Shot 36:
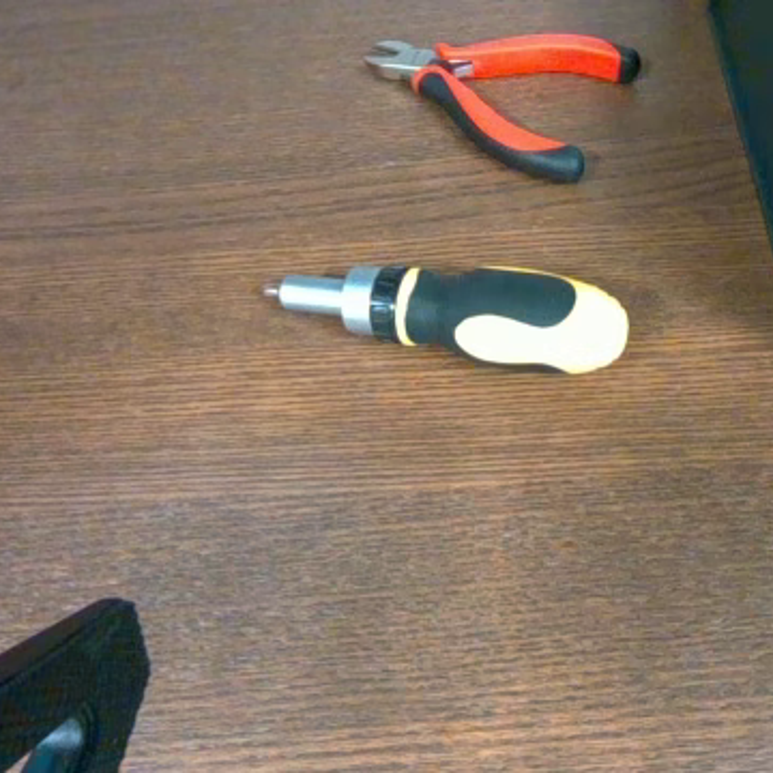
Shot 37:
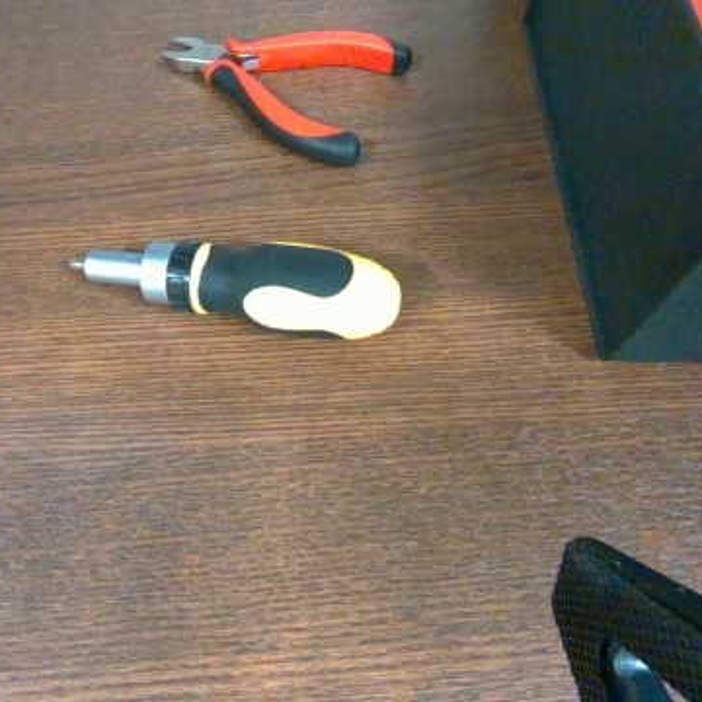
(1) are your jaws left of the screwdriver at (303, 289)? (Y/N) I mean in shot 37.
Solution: Y.
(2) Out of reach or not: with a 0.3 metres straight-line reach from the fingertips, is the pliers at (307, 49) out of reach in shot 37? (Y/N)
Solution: N.
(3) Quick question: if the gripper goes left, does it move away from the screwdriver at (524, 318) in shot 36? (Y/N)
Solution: Y.
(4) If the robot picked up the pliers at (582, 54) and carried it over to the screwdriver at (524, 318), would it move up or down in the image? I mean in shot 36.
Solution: Down.
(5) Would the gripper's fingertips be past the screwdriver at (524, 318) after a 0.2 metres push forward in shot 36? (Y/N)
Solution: Y.
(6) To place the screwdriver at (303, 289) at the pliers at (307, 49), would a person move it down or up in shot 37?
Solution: Up.
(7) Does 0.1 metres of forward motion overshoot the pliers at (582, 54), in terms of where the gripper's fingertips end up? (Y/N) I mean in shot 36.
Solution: N.
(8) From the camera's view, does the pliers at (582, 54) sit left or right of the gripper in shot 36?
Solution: Right.
